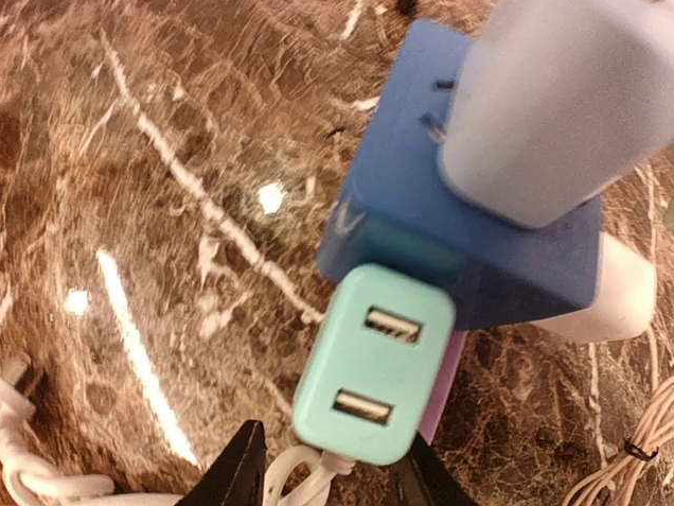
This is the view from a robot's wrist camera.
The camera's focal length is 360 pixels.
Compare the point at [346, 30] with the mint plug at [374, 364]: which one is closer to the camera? Going with the mint plug at [374, 364].
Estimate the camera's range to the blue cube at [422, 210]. Close to 6.2 cm.
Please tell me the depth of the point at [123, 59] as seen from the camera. Close to 17.9 cm.
